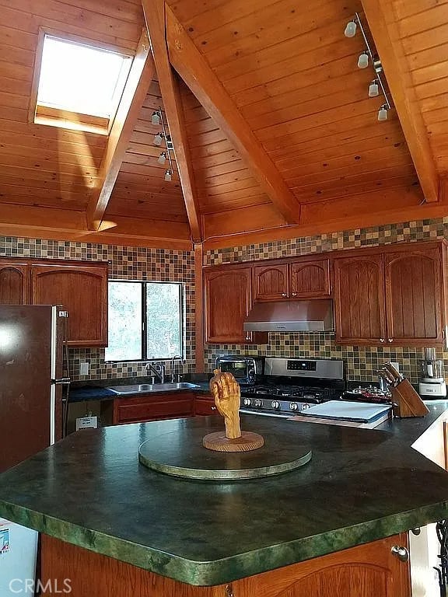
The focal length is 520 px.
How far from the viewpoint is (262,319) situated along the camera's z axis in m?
5.20

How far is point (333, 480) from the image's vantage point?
1.53 m

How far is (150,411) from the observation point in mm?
5023

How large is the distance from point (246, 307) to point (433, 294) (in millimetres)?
1954

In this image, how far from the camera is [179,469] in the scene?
158 cm

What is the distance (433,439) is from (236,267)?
2871 millimetres

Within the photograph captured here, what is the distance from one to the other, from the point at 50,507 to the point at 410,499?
941mm

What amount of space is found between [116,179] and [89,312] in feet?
4.39

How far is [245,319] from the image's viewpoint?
543cm

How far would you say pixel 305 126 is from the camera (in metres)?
4.23

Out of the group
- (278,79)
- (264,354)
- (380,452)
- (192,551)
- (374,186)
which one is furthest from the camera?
(264,354)

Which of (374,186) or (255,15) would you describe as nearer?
(255,15)

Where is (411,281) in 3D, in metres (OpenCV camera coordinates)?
(1.57, -0.14, 4.34)

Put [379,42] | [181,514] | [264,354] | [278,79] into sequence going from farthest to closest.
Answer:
[264,354] > [278,79] > [379,42] > [181,514]

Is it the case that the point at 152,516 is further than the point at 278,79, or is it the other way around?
the point at 278,79

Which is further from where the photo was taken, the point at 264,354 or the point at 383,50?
the point at 264,354

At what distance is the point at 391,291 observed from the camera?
4.41 m

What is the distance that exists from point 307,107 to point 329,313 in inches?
71.8

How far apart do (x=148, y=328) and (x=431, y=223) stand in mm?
3177

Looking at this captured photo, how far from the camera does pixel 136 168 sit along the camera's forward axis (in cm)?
506

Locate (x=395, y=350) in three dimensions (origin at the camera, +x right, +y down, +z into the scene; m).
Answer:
(1.53, 0.47, 4.61)

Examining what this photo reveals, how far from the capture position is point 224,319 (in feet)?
18.6

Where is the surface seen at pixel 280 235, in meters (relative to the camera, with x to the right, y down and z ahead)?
(0.59, -0.66, 5.39)
